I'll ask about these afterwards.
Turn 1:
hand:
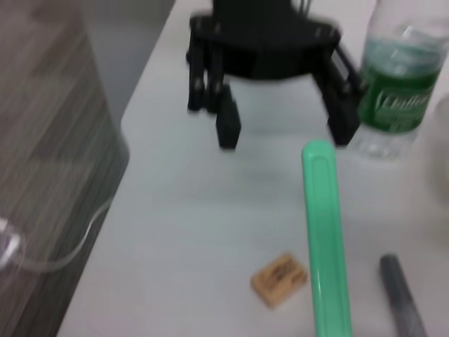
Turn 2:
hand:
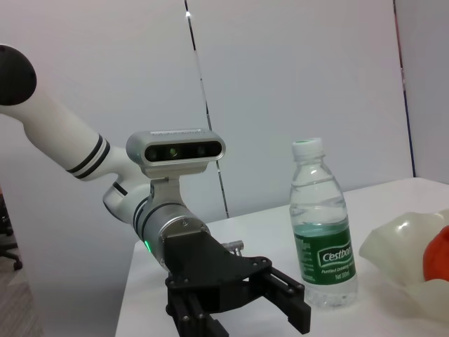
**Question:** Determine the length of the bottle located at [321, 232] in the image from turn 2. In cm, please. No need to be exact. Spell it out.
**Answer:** Eighteen centimetres.

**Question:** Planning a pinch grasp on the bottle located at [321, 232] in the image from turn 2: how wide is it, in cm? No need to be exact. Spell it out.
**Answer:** Six centimetres.

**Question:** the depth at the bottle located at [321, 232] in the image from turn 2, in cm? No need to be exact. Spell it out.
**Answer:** Forty-four centimetres.

